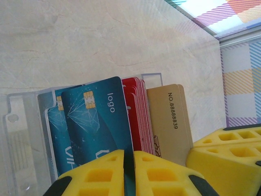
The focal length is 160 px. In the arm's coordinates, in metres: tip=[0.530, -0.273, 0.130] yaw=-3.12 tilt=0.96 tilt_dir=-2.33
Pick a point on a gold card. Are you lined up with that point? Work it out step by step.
Gold card: at (169, 118)
Going straight down, the gripper lands at: (57, 145)
Offset right in the picture ≈ 0.028 m
Offset up in the picture ≈ 0.024 m
Picture right, in the arm's axes = (cos(yaw), sin(yaw)) = (cos(-3.12), sin(-3.12)) = (-1.000, -0.022)
Picture up, in the arm's axes = (-sin(yaw), cos(yaw)) = (0.022, -1.000)
Move = offset right × picture right + offset up × picture up = 0.028 × (-1.000, -0.022) + 0.024 × (0.022, -1.000) = (-0.027, -0.025) m
New position = tip + move = (0.530, -0.273) + (-0.027, -0.025) = (0.503, -0.298) m
Distance to move = √((-0.027)² + (-0.025)²) = 0.037 m
Lined up (within 0.02 m)? 0.037 ≥ 0.02, so no
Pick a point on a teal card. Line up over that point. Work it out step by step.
Teal card: at (97, 118)
Going straight down, the gripper lands at: (57, 145)
Offset right in the picture ≈ -0.012 m, ignoring height (the point only appears right of the landing spot because of the viewpoint)
Offset up in the picture ≈ 0.024 m
Picture right, in the arm's axes = (cos(yaw), sin(yaw)) = (cos(-3.12), sin(-3.12)) = (-1.000, -0.022)
Picture up, in the arm's axes = (-sin(yaw), cos(yaw)) = (0.022, -1.000)
Move = offset right × picture right + offset up × picture up = -0.012 × (-1.000, -0.022) + 0.024 × (0.022, -1.000) = (0.013, -0.024) m
New position = tip + move = (0.530, -0.273) + (0.013, -0.024) = (0.543, -0.297) m
Distance to move = √(0.013² + (-0.024)²) = 0.027 m
Lined up to begin with (within 0.02 m)? 0.027 ≥ 0.02, so no
